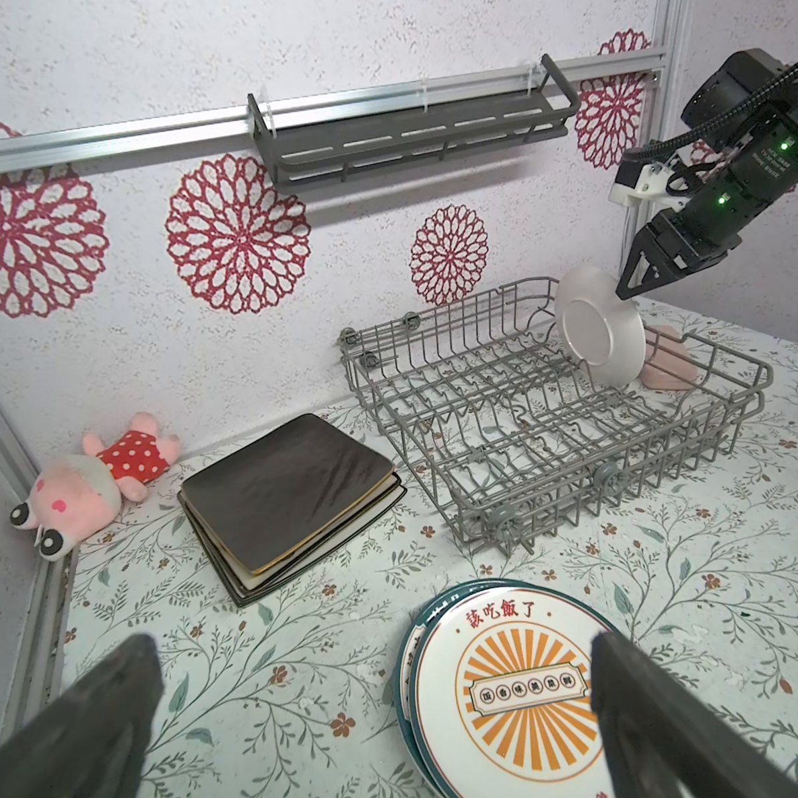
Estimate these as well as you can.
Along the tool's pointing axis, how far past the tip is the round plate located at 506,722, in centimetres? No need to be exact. 14 cm
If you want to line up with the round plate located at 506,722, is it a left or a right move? right
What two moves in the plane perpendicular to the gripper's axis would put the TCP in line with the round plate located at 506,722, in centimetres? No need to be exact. right 10 cm / down 27 cm
